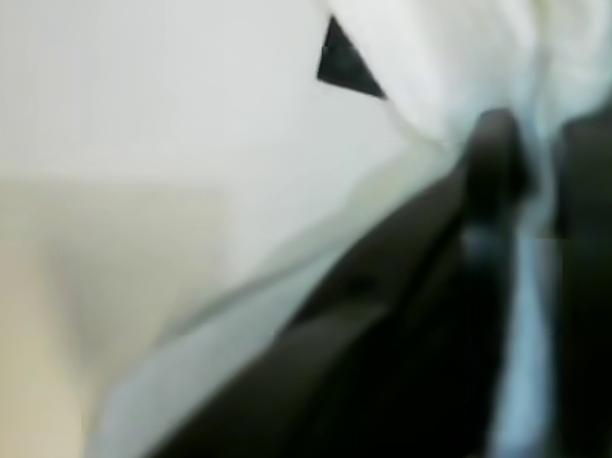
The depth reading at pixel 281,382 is 77 millimetres.
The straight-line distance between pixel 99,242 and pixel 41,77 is 24 millimetres.
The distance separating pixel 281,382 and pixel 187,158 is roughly 59 millimetres.
